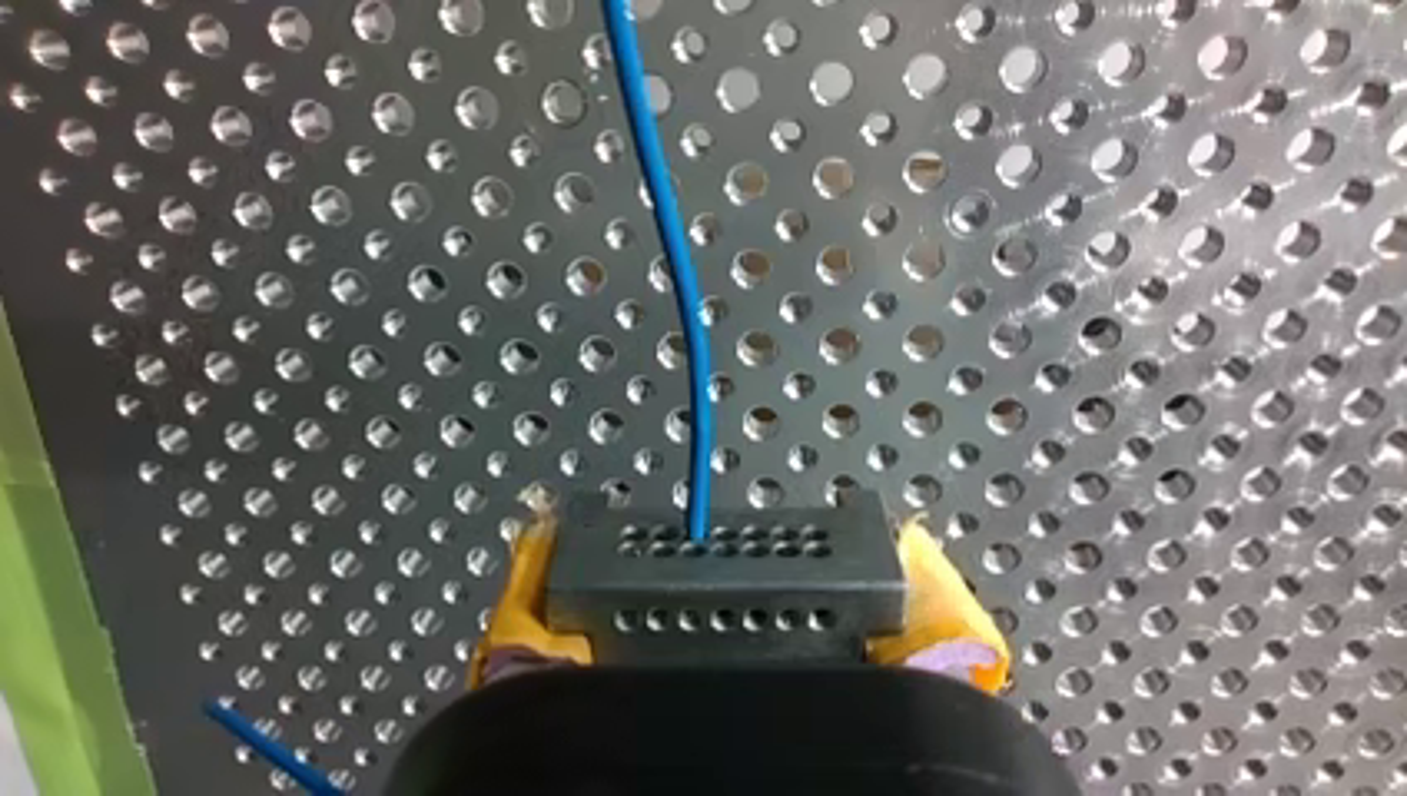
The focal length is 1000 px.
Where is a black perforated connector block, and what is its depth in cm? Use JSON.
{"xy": [774, 592], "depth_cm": 11.5}
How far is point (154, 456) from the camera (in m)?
0.276
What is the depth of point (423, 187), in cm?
23.7
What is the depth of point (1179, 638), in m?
0.266
